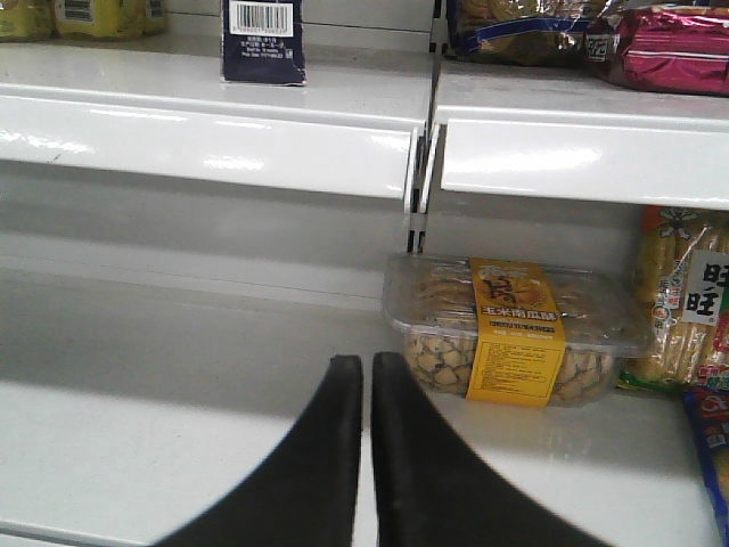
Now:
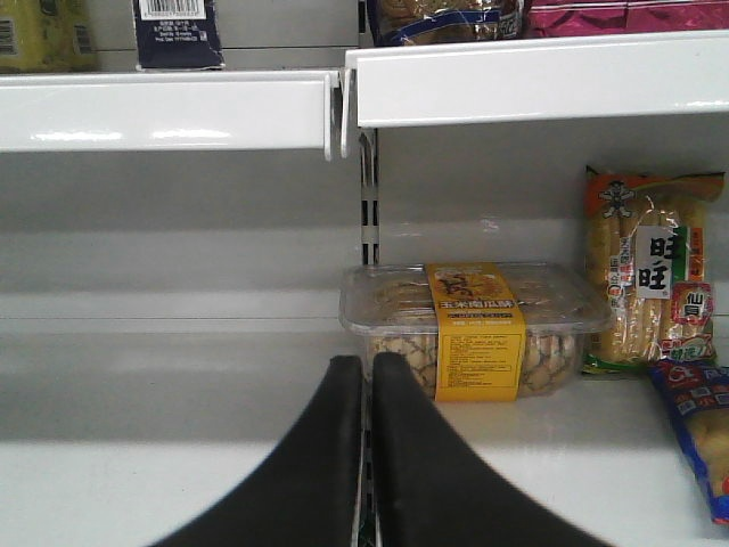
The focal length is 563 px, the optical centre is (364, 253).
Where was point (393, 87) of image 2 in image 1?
[481, 152]
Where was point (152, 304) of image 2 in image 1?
[199, 265]
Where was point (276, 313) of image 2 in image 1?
[317, 287]
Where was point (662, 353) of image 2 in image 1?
[698, 378]
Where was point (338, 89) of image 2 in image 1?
[423, 138]
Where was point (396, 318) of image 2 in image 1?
[437, 318]
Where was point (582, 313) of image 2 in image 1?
[624, 335]
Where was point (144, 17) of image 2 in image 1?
[232, 31]
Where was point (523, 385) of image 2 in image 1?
[554, 395]
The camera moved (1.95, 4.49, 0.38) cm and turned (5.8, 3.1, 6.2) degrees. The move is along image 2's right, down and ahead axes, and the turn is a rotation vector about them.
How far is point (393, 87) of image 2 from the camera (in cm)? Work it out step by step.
Same point in image 1: (481, 152)
Lens distortion: small
Without the rotation = (481, 152) rotated by (-5.8, -3.1, -6.2) degrees = (440, 200)
Disparity in y = 200 - 87 = 113 px
Pixels from centre = 200 - 253 = -53 px
Depth = (focal length · move down - pixels from centre · move ahead) / disparity = (563 · 4.49 - (-53) · 0.38) / 113 = (2527.87 - (-20.14)) / 113 = 2548.01 / 113 = 22.5 cm
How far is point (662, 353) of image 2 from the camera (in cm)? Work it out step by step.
Same point in image 1: (698, 378)
Lens distortion: small
Without the rotation = (698, 378) rotated by (-5.8, -3.1, -6.2) degrees = (680, 399)
Disparity in y = 399 - 353 = 46 px
Pixels from centre = 399 - 253 = 146 px
Depth = (focal length · move down - pixels from centre · move ahead) / disparity = (563 · 4.49 - 146 · 0.38) / 46 = (2527.87 - 55.48) / 46 = 2472.39 / 46 = 53.7 cm
